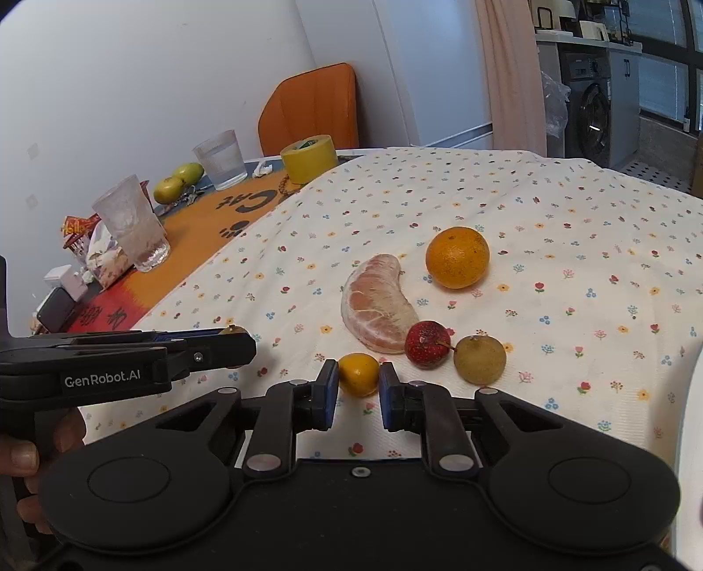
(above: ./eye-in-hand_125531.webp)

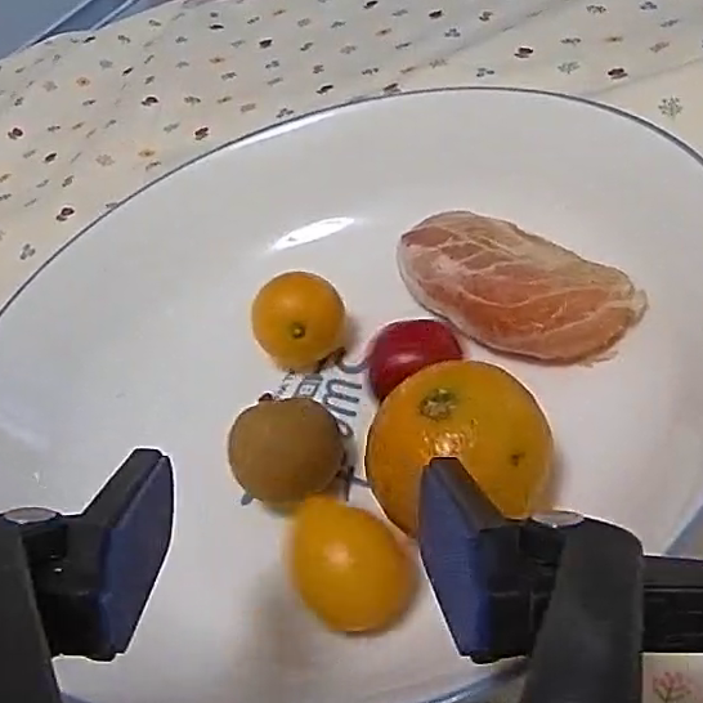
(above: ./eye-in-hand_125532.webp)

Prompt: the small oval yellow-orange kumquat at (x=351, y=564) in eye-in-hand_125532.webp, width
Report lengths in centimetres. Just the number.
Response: 2.8

